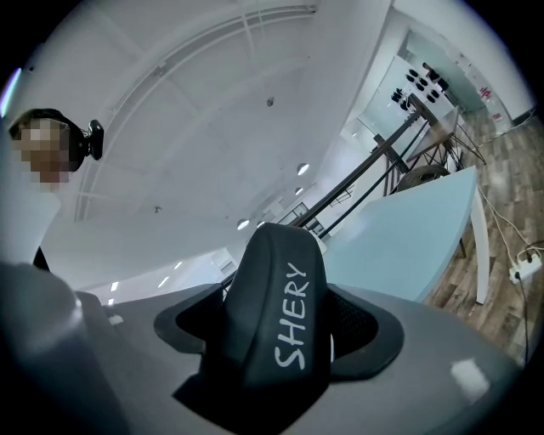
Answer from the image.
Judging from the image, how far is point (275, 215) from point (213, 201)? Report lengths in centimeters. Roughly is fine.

Around 367 cm, point to point.

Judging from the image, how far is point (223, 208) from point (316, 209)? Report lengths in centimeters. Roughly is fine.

Around 489 cm, point to point.

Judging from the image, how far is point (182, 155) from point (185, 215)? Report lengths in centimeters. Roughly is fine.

Around 204 cm, point to point.

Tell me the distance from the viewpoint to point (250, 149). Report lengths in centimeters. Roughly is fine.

Point (250, 149) sits about 374 cm away.

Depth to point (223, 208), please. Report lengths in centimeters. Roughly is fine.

The depth is 530 cm.

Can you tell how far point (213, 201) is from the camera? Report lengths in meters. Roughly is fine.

About 4.51 m from the camera.

